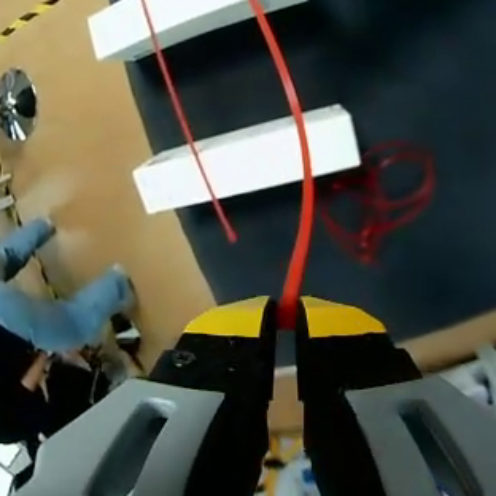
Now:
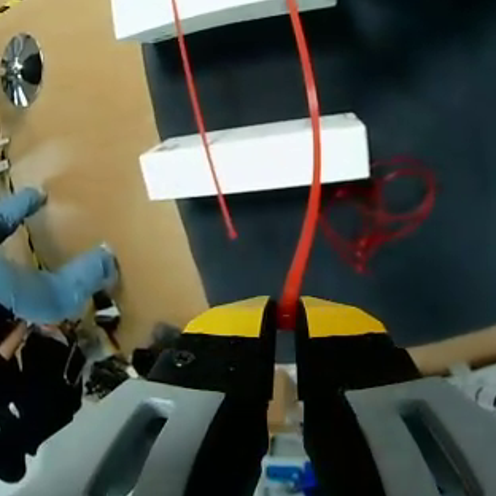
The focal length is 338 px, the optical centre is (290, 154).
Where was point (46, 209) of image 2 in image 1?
[56, 238]
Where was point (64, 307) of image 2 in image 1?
[83, 333]
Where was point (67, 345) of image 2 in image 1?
[90, 371]
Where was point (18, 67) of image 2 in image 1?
[12, 102]
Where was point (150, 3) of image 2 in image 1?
[125, 21]
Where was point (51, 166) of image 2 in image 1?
[56, 195]
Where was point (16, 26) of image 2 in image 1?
[5, 62]
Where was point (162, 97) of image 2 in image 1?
[150, 113]
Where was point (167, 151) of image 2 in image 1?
[159, 164]
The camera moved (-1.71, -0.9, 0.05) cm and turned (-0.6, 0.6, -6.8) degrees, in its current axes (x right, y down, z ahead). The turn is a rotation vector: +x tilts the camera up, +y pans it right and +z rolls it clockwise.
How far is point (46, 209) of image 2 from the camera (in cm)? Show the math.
Match in image 1: (56, 238)
Lens distortion: too large to triangulate
Depth ≈ 146.6 cm
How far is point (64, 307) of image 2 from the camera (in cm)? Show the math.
Match in image 1: (83, 333)
Lens distortion: too large to triangulate
Depth ≈ 104.3 cm
